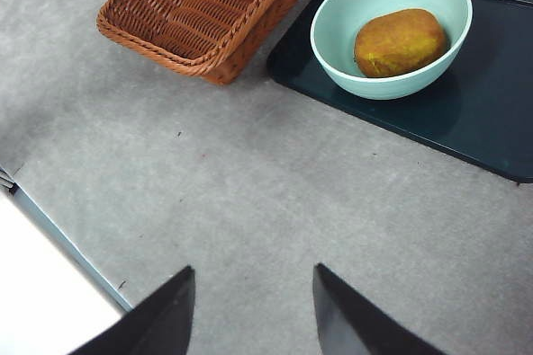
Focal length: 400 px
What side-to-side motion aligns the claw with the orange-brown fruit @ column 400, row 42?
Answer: Right by 0.115 m.
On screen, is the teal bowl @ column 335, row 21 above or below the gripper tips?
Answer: Above.
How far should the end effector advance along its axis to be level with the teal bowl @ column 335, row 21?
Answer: Around 0.281 m.
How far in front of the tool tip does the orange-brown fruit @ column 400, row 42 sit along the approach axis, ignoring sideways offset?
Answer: Around 0.233 m.
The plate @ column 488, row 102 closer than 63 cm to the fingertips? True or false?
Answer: True.
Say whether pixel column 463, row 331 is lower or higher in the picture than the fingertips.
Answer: Lower.
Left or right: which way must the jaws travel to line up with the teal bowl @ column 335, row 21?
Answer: Right.
